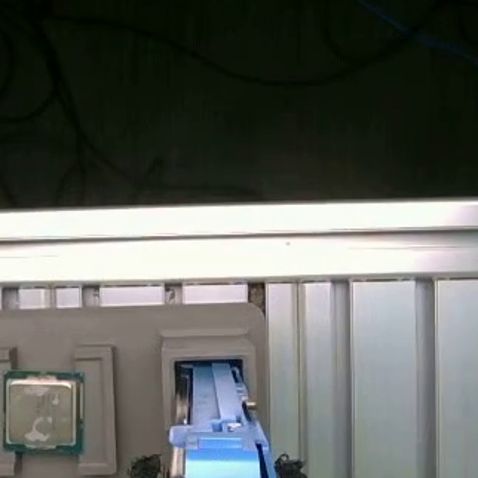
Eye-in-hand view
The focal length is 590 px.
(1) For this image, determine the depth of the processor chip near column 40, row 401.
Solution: Approximately 26.6 centimetres.
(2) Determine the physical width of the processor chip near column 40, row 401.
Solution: Approximately 3.5 centimetres.
